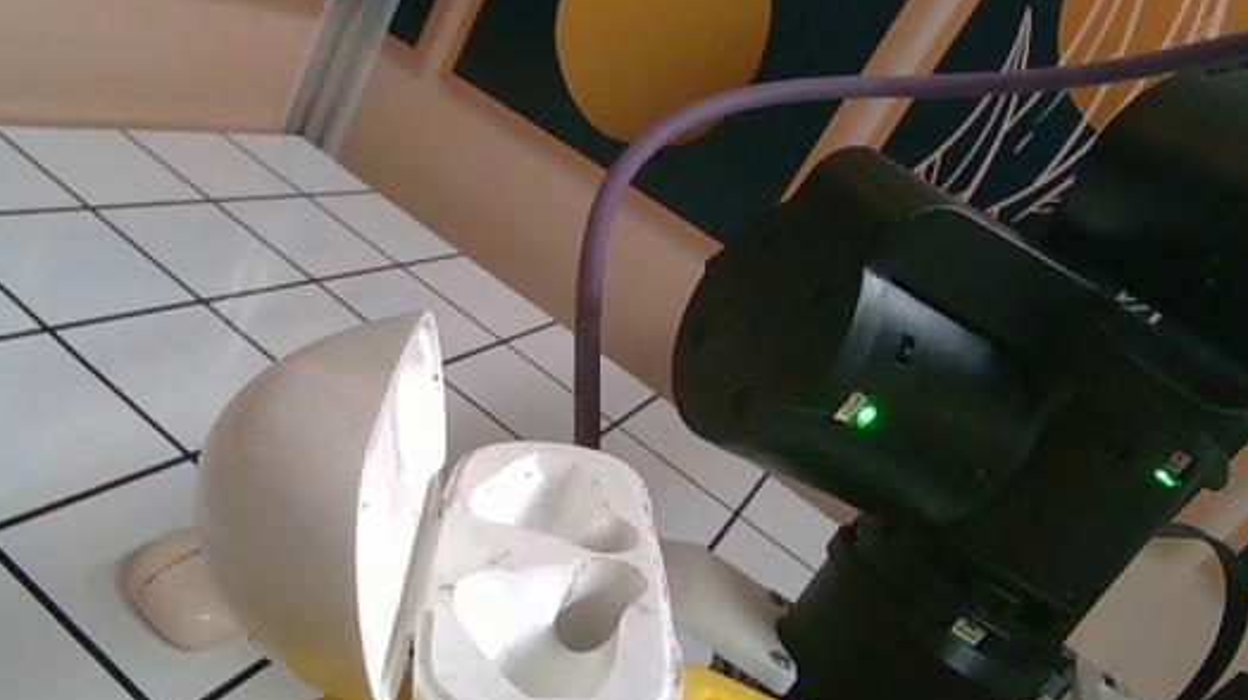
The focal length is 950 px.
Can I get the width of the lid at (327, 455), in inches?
About 0.7 in.

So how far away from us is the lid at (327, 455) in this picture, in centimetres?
About 7.2 cm.

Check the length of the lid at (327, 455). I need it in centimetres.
About 2.9 cm.

